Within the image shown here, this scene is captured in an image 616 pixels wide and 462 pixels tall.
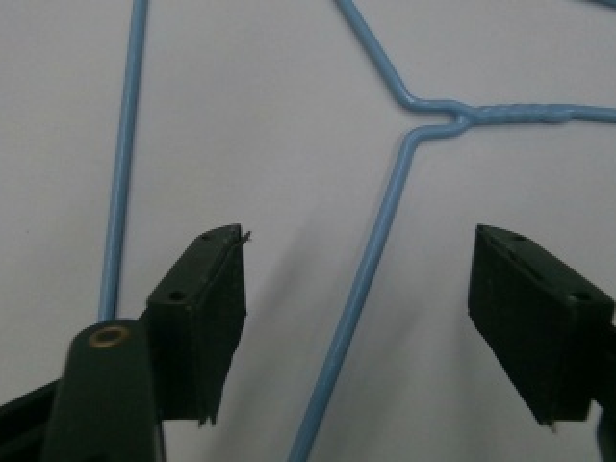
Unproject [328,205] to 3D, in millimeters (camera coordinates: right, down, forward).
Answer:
(7, -8, 133)

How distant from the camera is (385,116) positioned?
14.0 centimetres

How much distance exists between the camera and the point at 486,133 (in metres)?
0.136

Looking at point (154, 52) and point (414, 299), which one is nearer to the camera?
point (414, 299)

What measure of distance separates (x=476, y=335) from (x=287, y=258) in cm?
6.0

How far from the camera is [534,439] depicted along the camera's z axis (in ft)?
0.363

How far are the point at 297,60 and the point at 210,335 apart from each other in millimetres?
111

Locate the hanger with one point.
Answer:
(380, 231)

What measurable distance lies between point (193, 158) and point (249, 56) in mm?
43

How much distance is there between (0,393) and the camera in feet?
0.410

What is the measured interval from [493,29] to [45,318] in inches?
7.03

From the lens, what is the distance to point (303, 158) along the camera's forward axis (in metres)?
0.138

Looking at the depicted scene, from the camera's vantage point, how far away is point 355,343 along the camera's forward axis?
4.78 inches

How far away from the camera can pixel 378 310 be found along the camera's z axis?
0.123 metres

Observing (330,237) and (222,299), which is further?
(330,237)

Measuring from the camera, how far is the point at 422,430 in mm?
114

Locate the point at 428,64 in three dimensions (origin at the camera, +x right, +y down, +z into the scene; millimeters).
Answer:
(42, -58, 145)

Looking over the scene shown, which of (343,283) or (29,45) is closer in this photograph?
(343,283)
